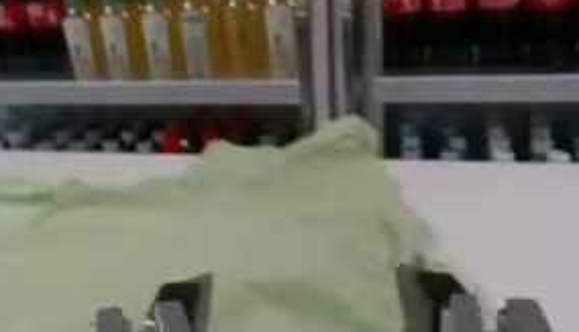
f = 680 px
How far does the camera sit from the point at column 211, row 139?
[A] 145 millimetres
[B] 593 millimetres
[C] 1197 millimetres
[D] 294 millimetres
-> C
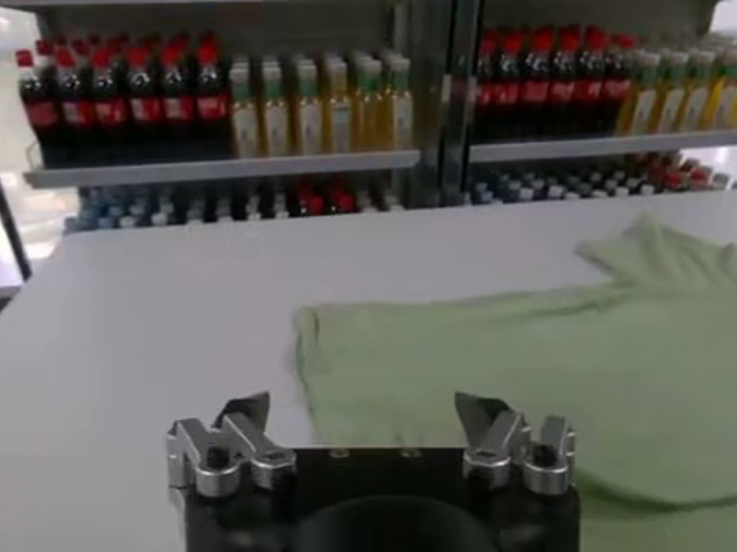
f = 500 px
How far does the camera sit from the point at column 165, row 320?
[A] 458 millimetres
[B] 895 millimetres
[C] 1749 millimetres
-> A
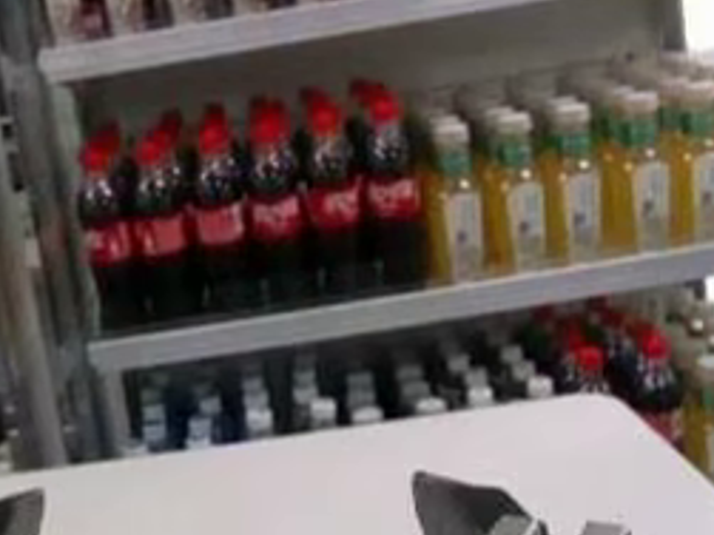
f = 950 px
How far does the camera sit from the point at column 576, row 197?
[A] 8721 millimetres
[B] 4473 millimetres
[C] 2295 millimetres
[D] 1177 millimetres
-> D
